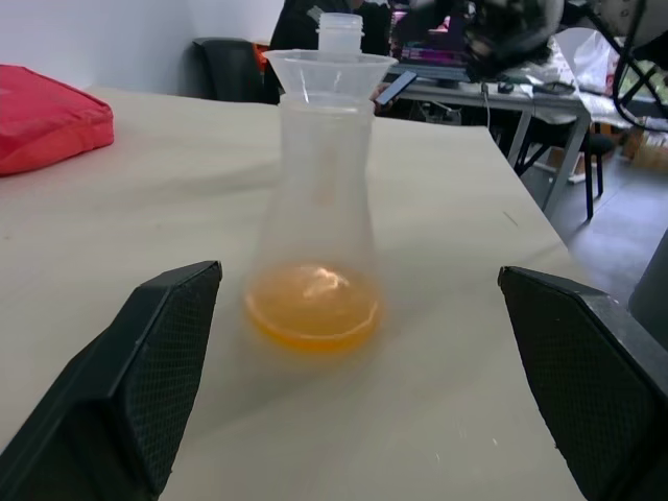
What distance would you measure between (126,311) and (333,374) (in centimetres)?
16.0

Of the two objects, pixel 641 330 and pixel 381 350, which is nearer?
pixel 641 330

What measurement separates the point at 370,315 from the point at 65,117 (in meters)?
0.45

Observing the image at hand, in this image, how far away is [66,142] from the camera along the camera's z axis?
473 mm

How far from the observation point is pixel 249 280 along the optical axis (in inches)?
11.12

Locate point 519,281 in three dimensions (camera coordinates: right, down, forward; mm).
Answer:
(43, 6, 94)

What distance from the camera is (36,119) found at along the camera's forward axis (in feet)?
1.47

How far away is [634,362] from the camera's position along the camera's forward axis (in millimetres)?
60

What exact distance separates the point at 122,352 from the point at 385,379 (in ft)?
0.57

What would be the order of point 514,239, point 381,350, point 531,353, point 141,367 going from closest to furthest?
point 141,367, point 531,353, point 381,350, point 514,239

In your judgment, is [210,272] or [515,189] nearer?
[210,272]

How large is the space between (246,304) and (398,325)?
0.10m

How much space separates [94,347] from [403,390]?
174mm

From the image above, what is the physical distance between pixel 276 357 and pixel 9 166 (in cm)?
39.6

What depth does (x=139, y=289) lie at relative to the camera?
0.246 ft

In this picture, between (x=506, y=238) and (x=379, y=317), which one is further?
(x=506, y=238)

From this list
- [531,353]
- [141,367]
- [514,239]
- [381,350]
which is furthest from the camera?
[514,239]

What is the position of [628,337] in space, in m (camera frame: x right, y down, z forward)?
(0.047, 0.013, 0.064)

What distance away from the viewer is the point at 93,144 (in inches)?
20.01

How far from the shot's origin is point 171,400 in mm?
70

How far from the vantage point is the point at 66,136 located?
47.2cm

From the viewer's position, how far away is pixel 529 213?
46.0cm

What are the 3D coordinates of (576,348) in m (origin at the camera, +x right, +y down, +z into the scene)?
(0.043, 0.016, 0.071)
